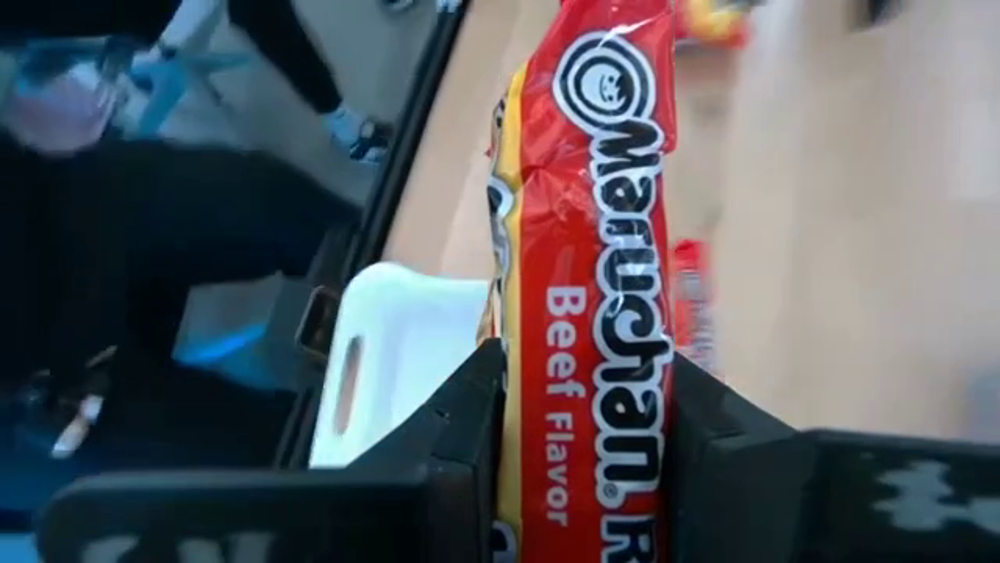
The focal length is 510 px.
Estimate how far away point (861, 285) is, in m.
0.32
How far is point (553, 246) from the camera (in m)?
0.08
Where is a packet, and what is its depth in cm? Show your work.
Location: (585, 132)
Edge pixels: (494, 280), (668, 282)
Size in pixels = √((668 − 494)² + (282 − 280)²) = 174 px
Physical size ≈ 2.6 cm
Distance from the camera = focal length × physical size ÷ size in pixels = 510 × 2.6 ÷ 174 = 7.6 cm
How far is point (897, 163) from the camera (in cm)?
34.2
